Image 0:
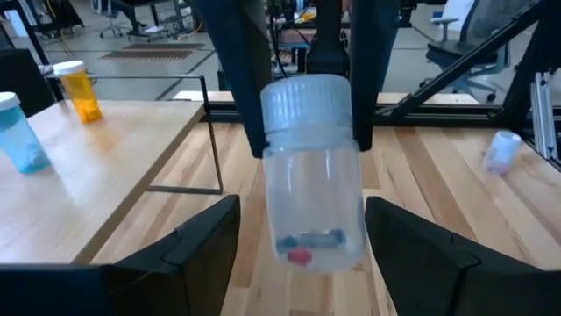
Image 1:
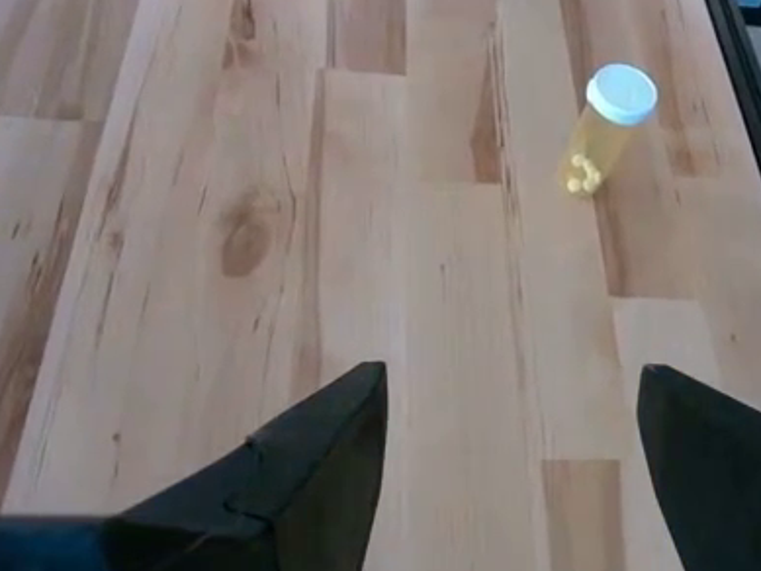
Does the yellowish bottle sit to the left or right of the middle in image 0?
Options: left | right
left
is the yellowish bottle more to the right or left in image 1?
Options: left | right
right
